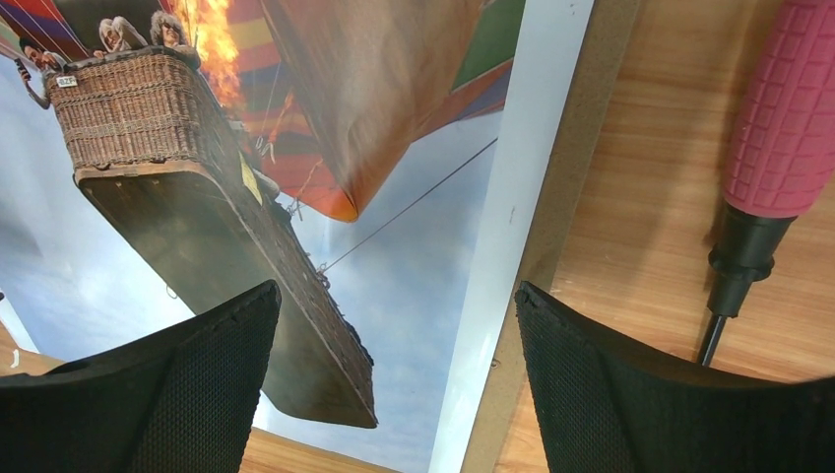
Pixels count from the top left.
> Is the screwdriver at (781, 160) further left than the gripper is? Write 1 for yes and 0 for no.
0
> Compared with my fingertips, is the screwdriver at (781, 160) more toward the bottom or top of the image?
top
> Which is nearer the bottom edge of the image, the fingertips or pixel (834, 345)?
pixel (834, 345)
